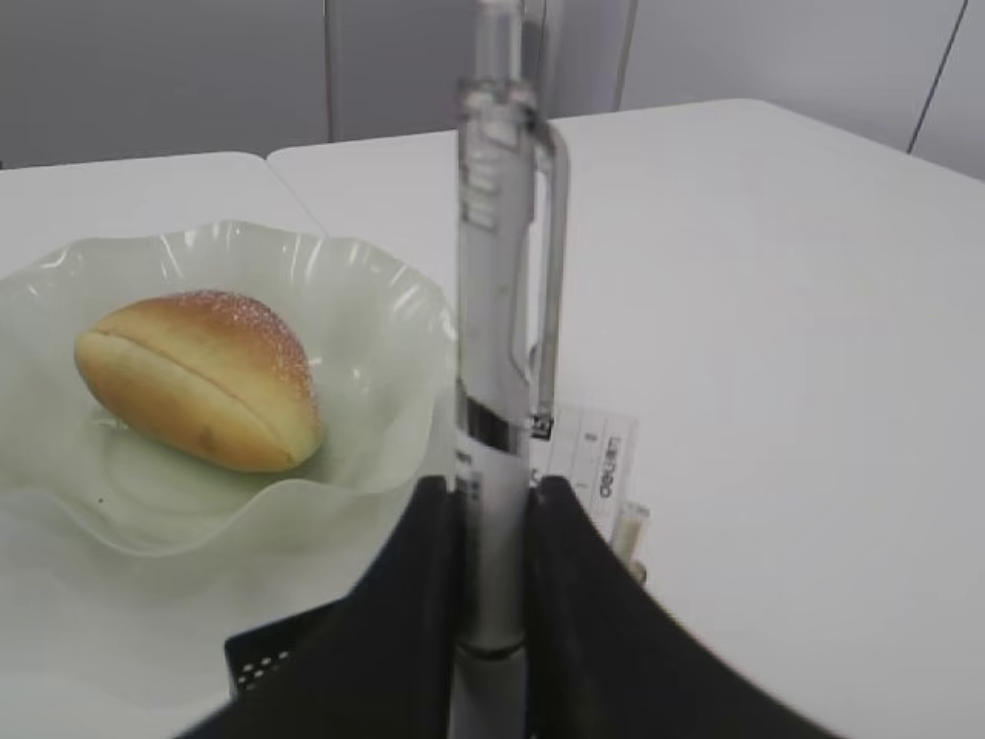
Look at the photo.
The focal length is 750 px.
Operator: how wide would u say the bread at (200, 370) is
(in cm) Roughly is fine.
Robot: 9 cm.
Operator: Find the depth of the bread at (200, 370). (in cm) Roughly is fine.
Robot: 29 cm.
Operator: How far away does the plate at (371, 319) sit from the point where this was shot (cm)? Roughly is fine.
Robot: 38 cm.
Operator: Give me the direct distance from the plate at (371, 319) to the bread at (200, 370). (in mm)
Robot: 103 mm.
